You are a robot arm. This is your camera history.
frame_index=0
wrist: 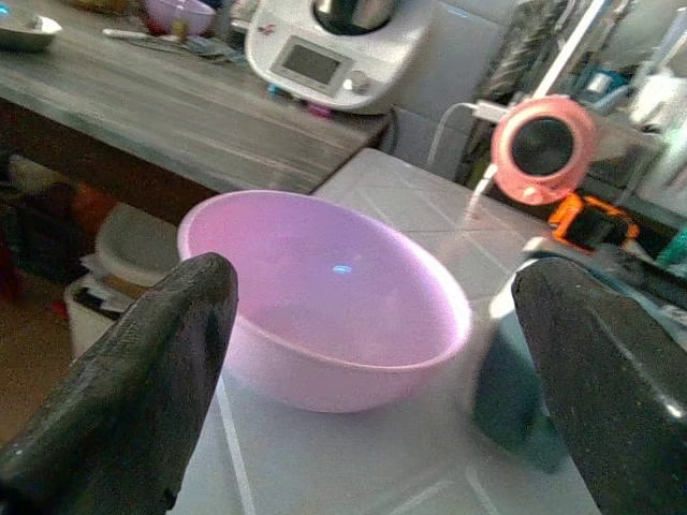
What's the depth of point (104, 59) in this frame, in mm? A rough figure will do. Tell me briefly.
That's 599 mm.

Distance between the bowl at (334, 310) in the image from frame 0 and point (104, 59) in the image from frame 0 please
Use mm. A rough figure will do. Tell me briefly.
Around 552 mm.

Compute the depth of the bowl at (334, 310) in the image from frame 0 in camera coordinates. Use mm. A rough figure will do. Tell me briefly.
Approximately 274 mm.

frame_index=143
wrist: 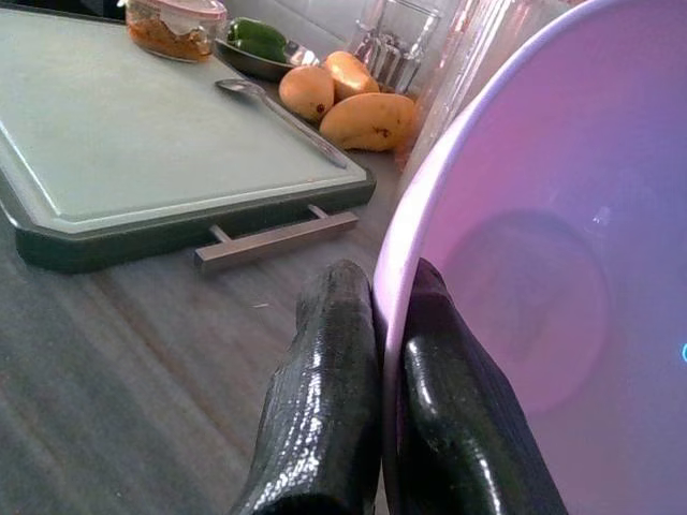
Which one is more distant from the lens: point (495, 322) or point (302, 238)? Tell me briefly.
Point (302, 238).

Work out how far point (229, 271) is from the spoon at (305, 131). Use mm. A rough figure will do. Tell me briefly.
Somewhere around 202 mm.

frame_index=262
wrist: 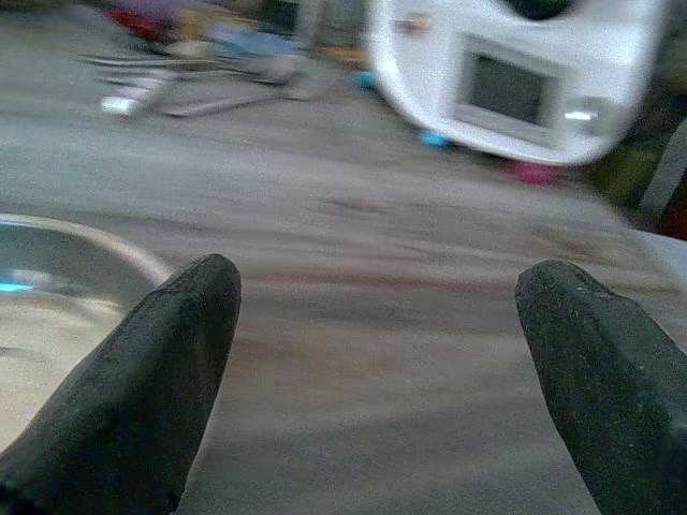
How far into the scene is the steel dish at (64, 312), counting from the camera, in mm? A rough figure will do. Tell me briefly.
Looks like 151 mm.

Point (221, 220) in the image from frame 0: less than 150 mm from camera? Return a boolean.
false

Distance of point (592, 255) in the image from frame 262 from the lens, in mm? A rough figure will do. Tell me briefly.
336 mm from the camera.

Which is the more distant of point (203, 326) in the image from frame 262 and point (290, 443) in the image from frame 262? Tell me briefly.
Probably point (290, 443) in the image from frame 262.

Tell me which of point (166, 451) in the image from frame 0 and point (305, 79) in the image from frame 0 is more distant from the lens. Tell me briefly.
Point (305, 79) in the image from frame 0, by depth.

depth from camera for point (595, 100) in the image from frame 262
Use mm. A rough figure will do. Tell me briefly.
Roughly 418 mm.

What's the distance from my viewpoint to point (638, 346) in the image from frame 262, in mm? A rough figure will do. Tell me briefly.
Depth: 65 mm.

